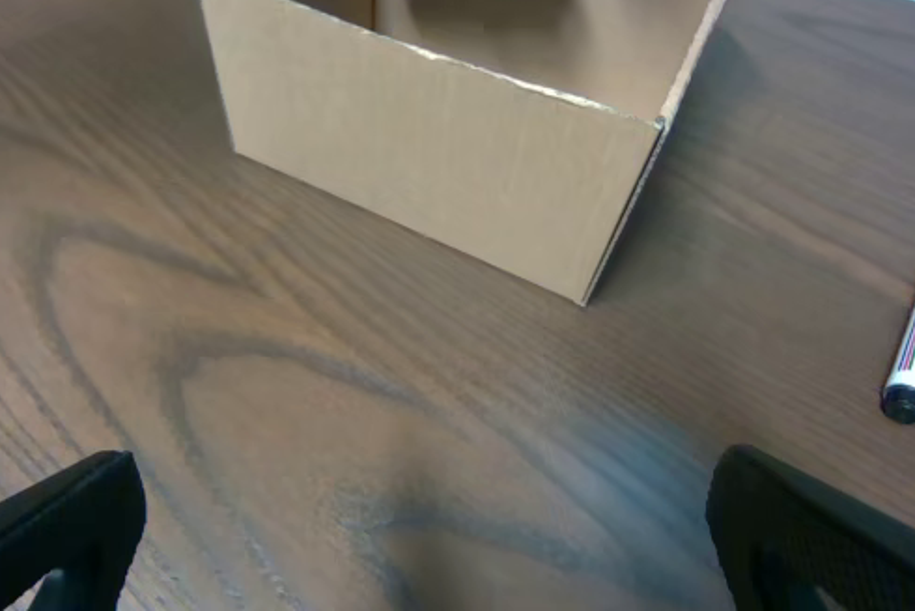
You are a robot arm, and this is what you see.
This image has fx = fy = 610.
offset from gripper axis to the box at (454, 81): right 1 cm / up 4 cm
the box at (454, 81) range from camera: 22 cm
